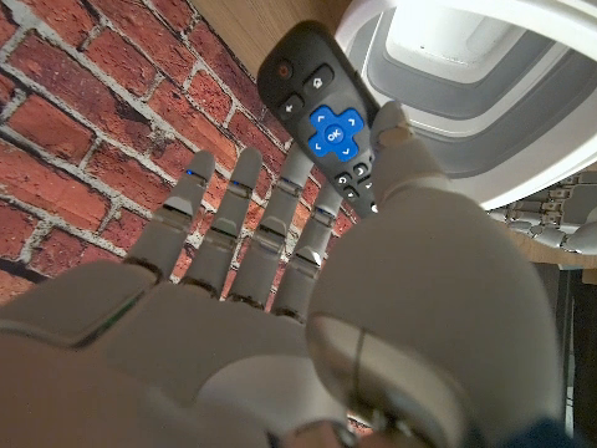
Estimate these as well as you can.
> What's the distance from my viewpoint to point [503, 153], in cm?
It's 32.8 cm away.
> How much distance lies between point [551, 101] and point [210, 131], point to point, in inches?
19.0 in or so.
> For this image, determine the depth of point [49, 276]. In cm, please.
The camera is 35.4 cm from point [49, 276].
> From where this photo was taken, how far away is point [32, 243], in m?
Somewhere near 0.347 m.
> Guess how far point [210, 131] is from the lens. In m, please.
Estimated at 0.530 m.
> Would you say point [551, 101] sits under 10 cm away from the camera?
no
